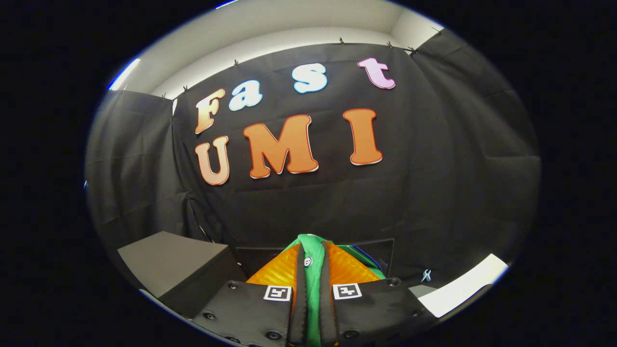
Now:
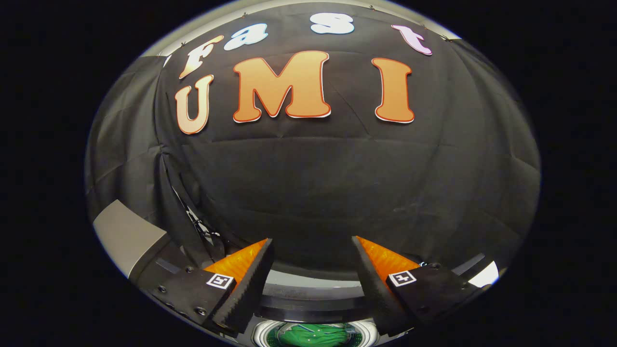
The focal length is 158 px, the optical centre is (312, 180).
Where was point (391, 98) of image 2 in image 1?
[361, 145]
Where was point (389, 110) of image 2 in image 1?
[361, 155]
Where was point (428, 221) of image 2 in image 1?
[418, 235]
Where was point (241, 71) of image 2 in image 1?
[250, 136]
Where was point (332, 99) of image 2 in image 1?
[318, 155]
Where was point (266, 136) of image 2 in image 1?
[276, 187]
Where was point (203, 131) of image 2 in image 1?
[225, 183]
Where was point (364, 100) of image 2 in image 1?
[340, 152]
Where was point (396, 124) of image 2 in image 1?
[368, 165]
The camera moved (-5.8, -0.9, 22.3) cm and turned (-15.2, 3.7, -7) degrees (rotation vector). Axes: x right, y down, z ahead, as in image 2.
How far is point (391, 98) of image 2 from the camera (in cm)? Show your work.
Same point in image 1: (361, 145)
Lens distortion: too large to triangulate
Estimated depth: about 43.3 cm
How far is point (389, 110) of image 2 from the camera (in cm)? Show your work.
Same point in image 1: (361, 155)
Lens distortion: too large to triangulate
Estimated depth: about 45.1 cm
